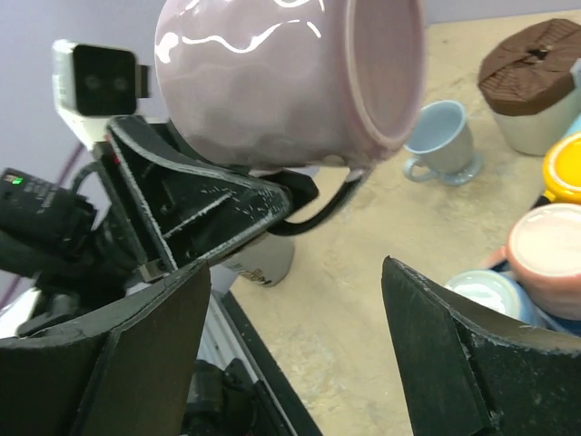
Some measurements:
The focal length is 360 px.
[request] left or right to line up w/ the yellow mug seen at column 561, row 165? Reply in plain English.
[reply] My answer: right.
[request] For alignment with the lilac mug seen at column 273, row 85, what lateral step should the arm take? Reply in plain English.
[reply] 0.6 centimeters to the left or so.
[request] If the end effector travels 1 centimeter straight along where it's pointed, does it stop short of the lilac mug seen at column 273, row 85?
[reply] Yes
[request] Camera-to-yellow mug seen at column 561, row 165 range? Reply in plain English.
[reply] That's 34.0 centimeters.
